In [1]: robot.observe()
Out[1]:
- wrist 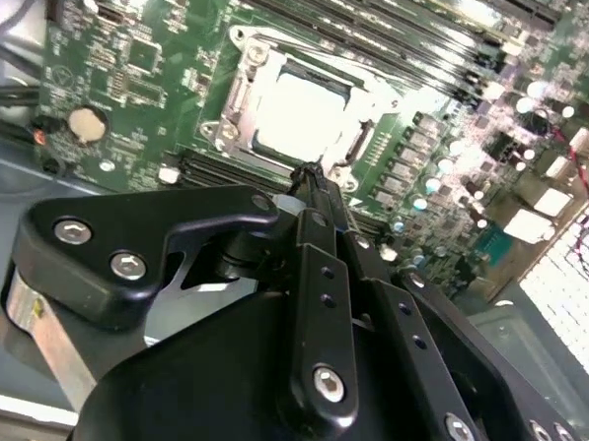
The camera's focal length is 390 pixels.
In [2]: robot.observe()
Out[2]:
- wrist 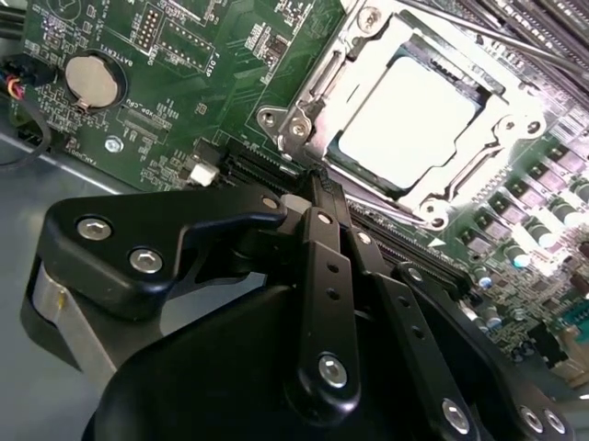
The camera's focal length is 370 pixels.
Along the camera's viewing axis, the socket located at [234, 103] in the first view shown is 22.0 cm out.
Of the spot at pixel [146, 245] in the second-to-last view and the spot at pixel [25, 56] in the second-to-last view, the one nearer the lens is the spot at pixel [146, 245] in the second-to-last view.
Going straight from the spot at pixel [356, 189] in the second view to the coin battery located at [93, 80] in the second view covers 11.8 cm.
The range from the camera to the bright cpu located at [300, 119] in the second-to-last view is 22.2 cm.
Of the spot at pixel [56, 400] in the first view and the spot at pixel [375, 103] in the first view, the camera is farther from the spot at pixel [375, 103] in the first view.
